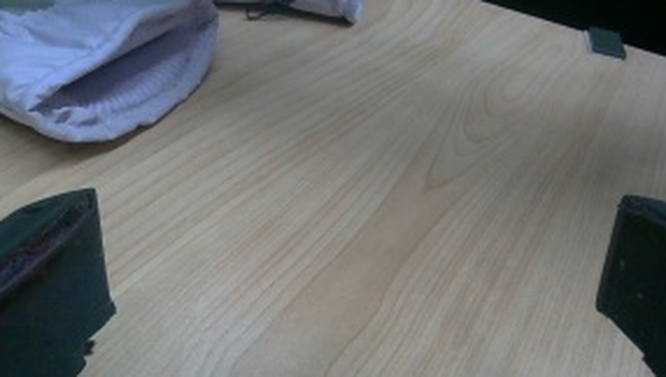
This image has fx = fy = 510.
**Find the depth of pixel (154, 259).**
Around 15.9 centimeters

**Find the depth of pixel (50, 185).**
Around 17.9 centimeters

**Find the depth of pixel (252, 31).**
Around 30.5 centimeters

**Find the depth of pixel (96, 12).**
Around 20.1 centimeters

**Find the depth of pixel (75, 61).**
Around 17.8 centimeters

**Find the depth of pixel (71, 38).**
Around 18.9 centimeters

